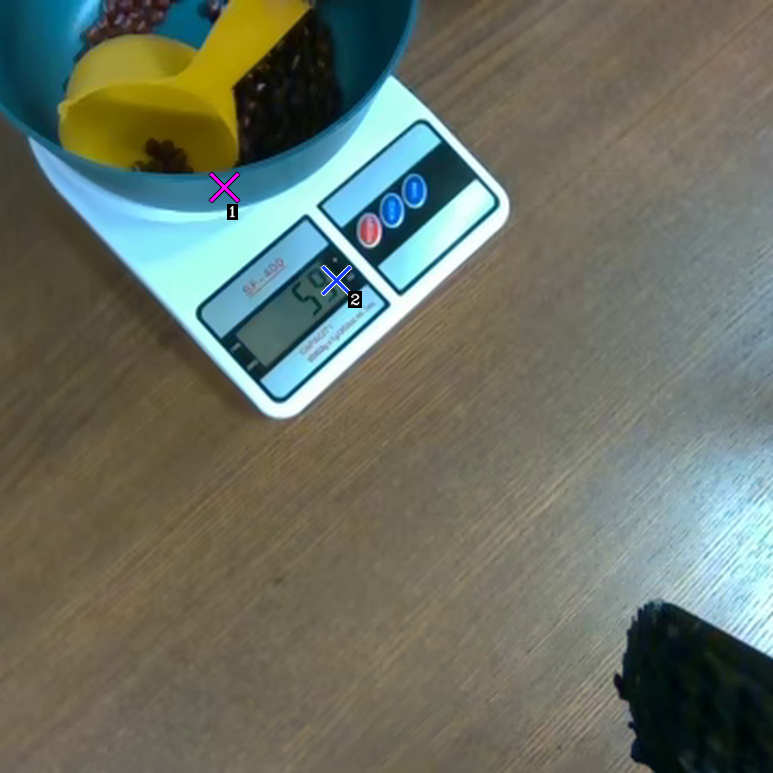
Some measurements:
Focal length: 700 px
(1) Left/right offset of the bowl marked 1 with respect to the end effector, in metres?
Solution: 0.032 m to the left
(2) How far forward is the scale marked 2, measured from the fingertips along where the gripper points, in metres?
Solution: 0.233 m
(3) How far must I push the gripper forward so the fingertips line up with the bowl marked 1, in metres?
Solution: 0.183 m
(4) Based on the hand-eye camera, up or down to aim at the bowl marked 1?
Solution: up
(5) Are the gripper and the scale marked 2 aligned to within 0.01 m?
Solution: no
